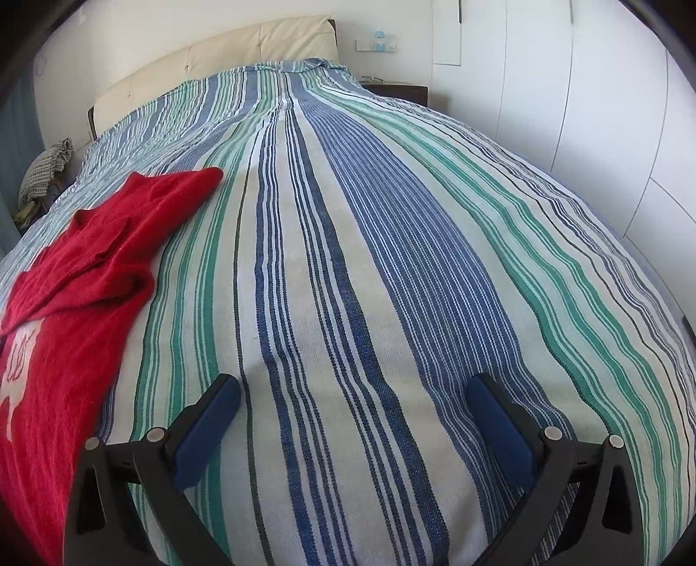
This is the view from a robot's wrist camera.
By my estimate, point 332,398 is 3.6 in from the camera.
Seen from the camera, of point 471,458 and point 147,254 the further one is point 147,254.
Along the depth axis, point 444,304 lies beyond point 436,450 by 1.3 in.
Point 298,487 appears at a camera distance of 2.8 in.
